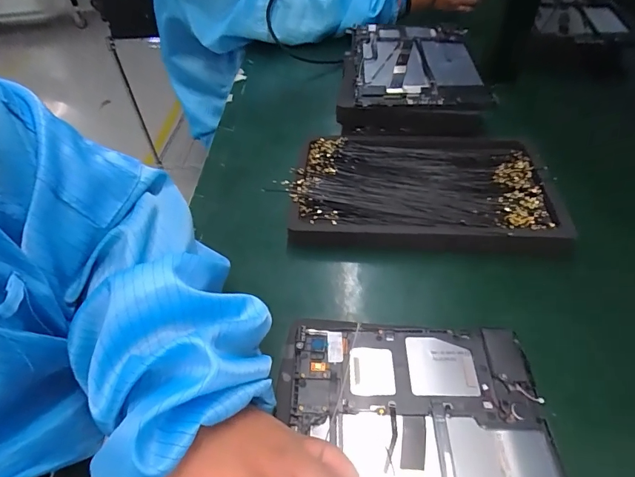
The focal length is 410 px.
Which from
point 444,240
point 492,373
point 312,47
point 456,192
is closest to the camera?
point 492,373

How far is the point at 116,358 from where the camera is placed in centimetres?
22.1

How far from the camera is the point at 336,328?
0.295 meters

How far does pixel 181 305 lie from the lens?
23.0cm

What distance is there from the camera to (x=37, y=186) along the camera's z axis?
22.2 cm

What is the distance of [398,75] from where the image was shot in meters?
0.501

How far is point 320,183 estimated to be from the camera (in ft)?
1.376

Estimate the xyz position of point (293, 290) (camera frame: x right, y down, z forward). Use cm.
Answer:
(-2.0, 4.4, 34.8)

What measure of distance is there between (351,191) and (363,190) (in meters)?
0.012

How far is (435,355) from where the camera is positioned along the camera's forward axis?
0.917 feet

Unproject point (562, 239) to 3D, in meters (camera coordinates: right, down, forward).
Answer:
(0.206, 0.001, 0.357)

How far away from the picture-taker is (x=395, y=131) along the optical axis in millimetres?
467

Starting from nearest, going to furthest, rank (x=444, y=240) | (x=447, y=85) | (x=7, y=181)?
(x=7, y=181) < (x=444, y=240) < (x=447, y=85)

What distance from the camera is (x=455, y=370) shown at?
27.2 centimetres

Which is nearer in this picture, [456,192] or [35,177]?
[35,177]

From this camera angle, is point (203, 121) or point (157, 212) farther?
point (203, 121)

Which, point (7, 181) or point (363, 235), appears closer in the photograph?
point (7, 181)

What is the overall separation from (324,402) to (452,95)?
1.204 ft

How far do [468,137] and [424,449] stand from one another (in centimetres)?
33.7

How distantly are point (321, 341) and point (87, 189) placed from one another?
0.178 metres

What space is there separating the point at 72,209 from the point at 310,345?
6.78 inches

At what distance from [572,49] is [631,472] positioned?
602 millimetres

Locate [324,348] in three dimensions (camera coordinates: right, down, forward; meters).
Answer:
(0.005, 0.075, 0.283)
